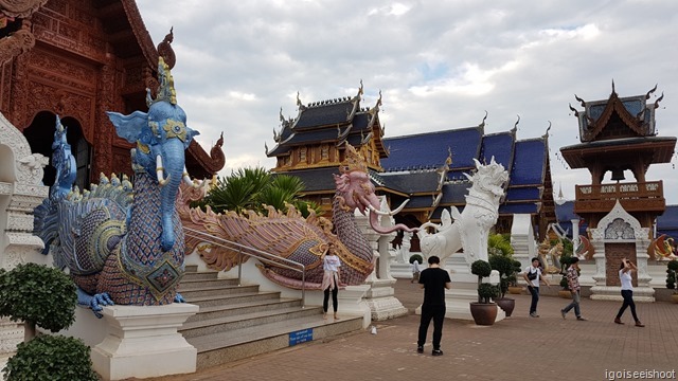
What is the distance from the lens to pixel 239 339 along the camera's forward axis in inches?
249

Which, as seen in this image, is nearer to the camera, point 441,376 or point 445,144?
point 441,376

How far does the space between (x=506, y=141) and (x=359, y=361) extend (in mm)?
34551

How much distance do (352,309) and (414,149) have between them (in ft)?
108

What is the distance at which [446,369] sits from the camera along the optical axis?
231 inches

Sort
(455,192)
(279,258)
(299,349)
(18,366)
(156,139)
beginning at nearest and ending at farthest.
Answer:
1. (18,366)
2. (156,139)
3. (299,349)
4. (279,258)
5. (455,192)

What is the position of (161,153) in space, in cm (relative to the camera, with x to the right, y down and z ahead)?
(-182, -37, 502)

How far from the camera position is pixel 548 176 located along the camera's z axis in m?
39.4

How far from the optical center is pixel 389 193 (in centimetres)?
3075

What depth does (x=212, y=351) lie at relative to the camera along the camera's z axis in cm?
565

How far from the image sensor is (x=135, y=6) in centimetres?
1014

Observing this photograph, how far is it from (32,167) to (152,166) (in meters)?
1.08

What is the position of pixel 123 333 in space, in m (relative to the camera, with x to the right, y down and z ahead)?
(-2.18, 1.45, 4.95)

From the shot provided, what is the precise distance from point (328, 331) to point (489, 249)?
1361 cm

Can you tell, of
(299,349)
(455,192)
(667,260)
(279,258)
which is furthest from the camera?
(455,192)

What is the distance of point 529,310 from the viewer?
1280cm

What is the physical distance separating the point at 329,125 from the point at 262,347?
25799mm

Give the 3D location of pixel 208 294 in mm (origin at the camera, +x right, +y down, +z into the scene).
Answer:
(-2206, 1759, 8266)

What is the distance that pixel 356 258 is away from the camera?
9203 mm

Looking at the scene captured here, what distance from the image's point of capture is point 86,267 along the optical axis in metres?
5.66

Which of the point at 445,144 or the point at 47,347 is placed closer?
the point at 47,347

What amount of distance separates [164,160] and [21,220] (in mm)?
1384

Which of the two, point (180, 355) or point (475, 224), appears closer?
point (180, 355)
